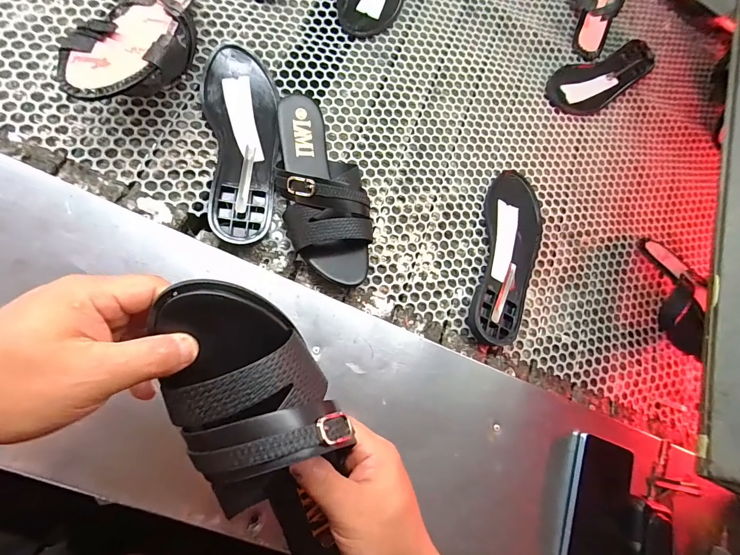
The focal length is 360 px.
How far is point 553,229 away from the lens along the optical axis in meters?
0.530

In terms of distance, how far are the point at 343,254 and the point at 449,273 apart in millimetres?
142

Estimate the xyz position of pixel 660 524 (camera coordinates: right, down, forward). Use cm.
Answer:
(32.9, 28.0, 41.0)

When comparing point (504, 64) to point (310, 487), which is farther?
point (504, 64)

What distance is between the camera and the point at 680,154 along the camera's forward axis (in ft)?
2.074

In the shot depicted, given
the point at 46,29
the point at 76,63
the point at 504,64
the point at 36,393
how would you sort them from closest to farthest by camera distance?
the point at 36,393 < the point at 76,63 < the point at 46,29 < the point at 504,64

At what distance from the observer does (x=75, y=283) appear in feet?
0.649

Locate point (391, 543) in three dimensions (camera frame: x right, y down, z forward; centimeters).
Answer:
(1.5, 18.3, 24.9)

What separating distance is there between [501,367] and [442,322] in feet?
0.318

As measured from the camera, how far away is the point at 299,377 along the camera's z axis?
0.229m

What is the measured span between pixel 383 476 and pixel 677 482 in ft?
1.455

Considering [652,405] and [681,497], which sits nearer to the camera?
[681,497]

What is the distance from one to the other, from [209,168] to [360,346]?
0.266m

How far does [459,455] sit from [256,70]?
0.514m

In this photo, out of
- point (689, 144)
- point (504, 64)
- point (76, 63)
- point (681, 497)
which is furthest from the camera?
point (689, 144)

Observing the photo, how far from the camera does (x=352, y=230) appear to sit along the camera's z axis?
397 millimetres

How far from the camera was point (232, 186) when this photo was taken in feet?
1.326

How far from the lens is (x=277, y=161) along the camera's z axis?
0.425m

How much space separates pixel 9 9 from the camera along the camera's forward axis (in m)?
0.397

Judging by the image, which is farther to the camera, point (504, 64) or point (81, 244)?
point (504, 64)

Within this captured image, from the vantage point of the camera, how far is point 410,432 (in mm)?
392

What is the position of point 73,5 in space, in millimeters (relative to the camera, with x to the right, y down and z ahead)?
(-338, -311, 413)

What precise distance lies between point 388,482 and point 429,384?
157mm
